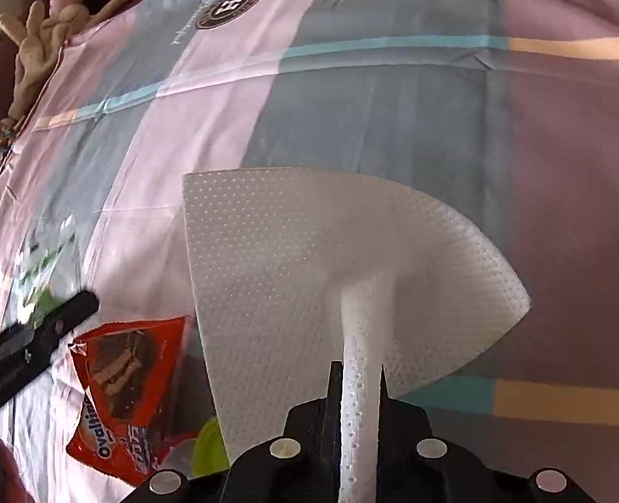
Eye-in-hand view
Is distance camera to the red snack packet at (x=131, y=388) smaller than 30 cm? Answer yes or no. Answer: Yes
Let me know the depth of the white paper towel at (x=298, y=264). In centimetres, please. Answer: 12.1 cm
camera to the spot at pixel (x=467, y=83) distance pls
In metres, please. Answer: 0.194 m
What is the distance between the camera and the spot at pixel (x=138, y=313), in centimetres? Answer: 22.7 cm
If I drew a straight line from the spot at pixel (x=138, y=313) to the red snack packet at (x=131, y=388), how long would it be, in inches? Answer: 2.5 in
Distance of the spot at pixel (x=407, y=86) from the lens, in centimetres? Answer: 20.9 cm
